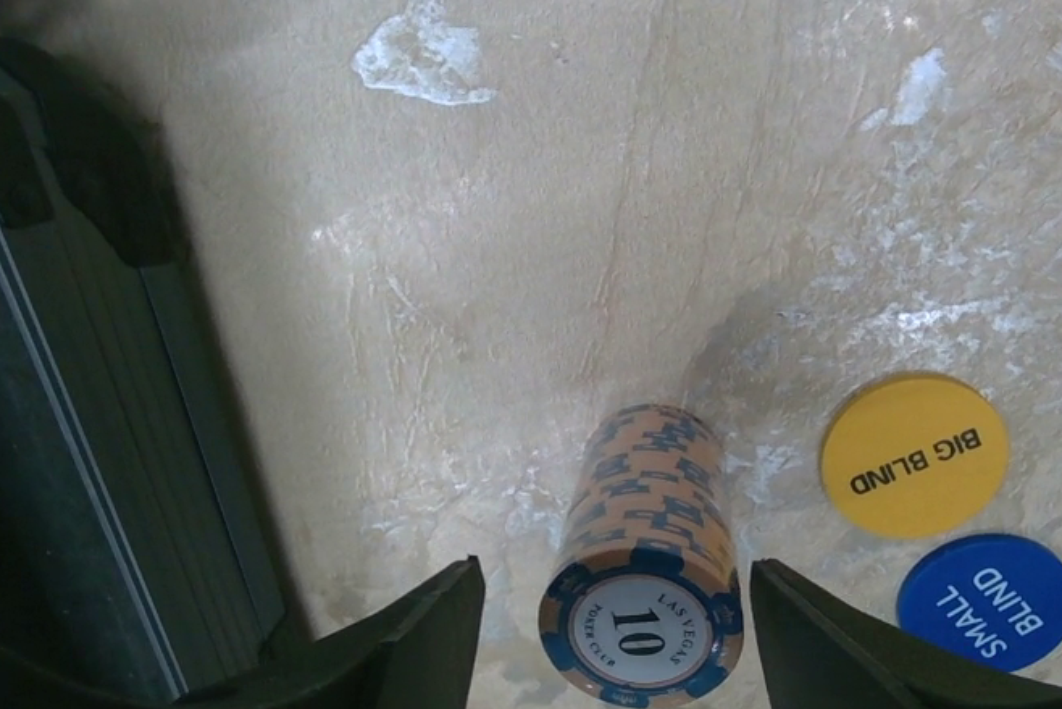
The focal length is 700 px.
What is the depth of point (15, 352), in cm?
14.5
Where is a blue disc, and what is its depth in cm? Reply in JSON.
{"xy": [988, 604], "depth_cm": 19.9}
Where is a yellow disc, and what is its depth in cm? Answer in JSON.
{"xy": [915, 443], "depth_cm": 18.3}
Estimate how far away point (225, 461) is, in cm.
19.5
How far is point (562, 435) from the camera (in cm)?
19.7
